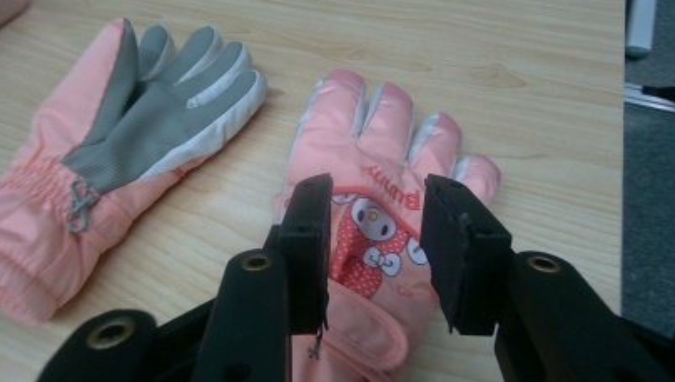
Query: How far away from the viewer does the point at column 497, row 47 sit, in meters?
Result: 0.278 meters
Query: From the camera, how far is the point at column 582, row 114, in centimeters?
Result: 23.3 centimeters
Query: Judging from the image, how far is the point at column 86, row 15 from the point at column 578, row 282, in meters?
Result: 0.457 meters
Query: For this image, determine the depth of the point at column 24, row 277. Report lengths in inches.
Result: 6.5 inches
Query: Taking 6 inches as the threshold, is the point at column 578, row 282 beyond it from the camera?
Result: no
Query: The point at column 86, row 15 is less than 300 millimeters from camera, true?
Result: no
